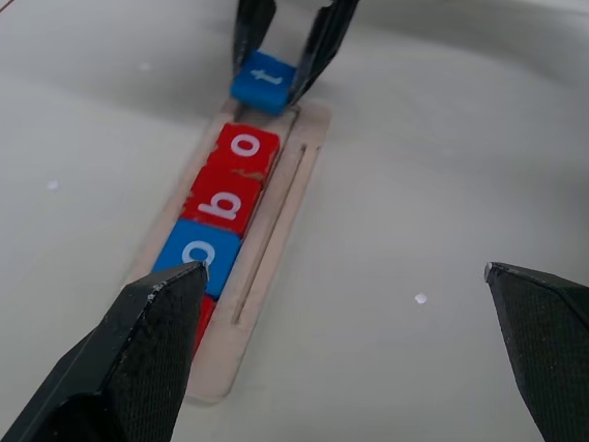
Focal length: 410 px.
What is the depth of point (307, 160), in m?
0.21
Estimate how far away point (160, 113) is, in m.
0.22
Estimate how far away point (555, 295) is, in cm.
7.3
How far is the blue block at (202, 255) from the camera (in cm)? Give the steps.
Real size ≈ 3.1 cm
Endpoints: (168, 240), (231, 269)
Size in the image = √((231 - 168)² + (269 - 240)²) = 69 px
Depth = focal length × real size / size in the image = 410 × 3.1 / 69 = 18.4 cm
